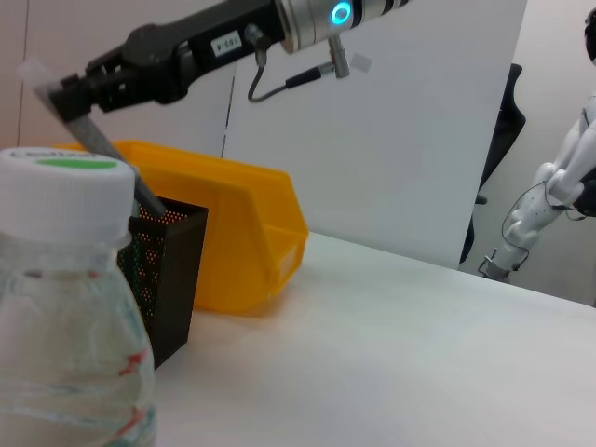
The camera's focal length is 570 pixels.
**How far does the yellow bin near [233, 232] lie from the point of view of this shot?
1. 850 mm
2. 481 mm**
2

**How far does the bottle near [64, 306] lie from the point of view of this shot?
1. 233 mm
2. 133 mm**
2

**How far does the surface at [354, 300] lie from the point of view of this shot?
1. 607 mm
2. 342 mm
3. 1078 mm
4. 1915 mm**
1

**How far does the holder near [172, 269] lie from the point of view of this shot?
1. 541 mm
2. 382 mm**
2

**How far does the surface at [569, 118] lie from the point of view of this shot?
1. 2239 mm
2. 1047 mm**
1

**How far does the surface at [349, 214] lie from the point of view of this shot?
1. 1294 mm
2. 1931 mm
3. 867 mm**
3

